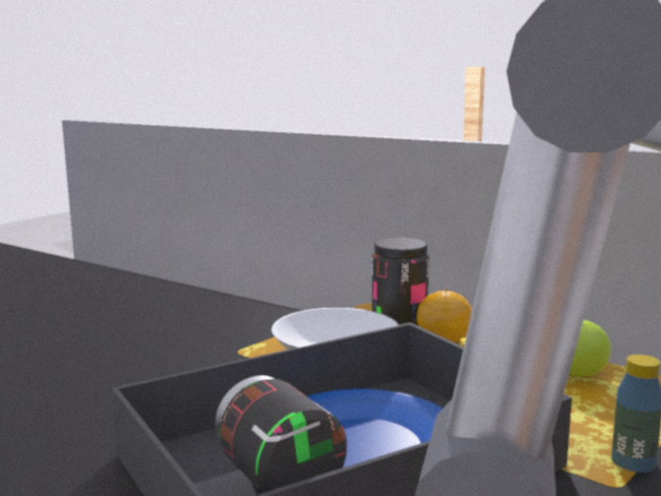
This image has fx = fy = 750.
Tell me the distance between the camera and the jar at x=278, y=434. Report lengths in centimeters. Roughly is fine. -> 62
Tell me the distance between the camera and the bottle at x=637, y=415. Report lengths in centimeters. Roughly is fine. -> 74
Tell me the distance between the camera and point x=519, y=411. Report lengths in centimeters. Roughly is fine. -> 33
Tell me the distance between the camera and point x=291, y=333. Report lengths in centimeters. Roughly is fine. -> 108
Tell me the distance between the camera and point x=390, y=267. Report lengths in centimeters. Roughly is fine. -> 111
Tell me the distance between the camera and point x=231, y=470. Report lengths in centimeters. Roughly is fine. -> 75
